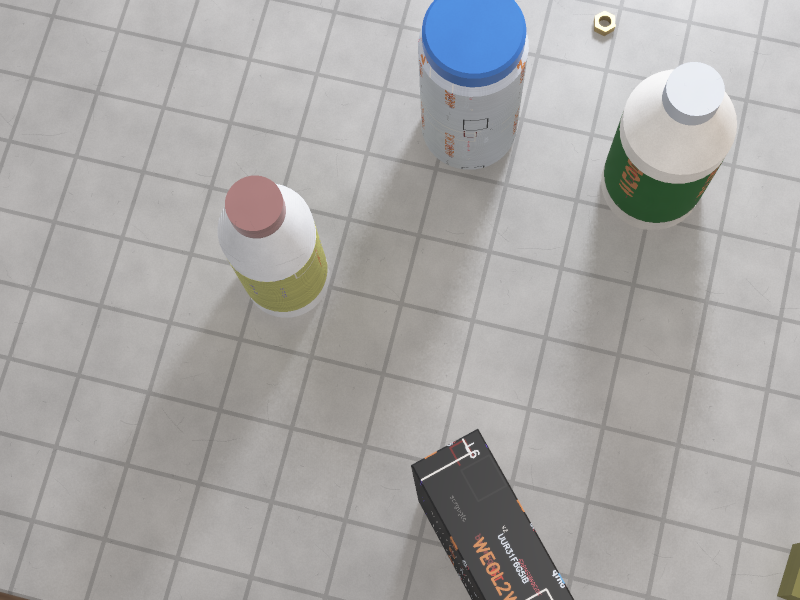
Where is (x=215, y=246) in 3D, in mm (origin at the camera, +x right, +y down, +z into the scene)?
(-115, -33, 787)

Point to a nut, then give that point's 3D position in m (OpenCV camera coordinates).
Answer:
(604,17), at (0.132, -0.183, 0.812)

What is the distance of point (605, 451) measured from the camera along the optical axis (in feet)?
2.450

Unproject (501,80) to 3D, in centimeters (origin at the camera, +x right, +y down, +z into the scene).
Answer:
(5.5, -11.8, 67.6)

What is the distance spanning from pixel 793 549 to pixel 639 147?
0.249 m

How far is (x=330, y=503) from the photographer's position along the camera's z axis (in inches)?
29.32

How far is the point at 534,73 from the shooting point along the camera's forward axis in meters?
0.808

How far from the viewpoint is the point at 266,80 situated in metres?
0.813

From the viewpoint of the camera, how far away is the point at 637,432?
74.9 centimetres

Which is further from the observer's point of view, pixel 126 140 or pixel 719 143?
pixel 126 140

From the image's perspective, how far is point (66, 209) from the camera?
2.612 feet

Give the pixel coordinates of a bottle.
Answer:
[668, 146]

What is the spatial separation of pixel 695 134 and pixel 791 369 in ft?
0.579

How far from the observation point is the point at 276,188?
64.5cm

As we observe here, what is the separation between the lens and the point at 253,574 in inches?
28.97

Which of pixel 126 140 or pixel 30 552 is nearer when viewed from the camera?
pixel 30 552

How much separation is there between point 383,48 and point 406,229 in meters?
0.124

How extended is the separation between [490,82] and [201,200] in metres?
0.221

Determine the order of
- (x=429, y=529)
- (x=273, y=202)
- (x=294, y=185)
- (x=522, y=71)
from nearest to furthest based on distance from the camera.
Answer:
(x=273, y=202) → (x=522, y=71) → (x=429, y=529) → (x=294, y=185)
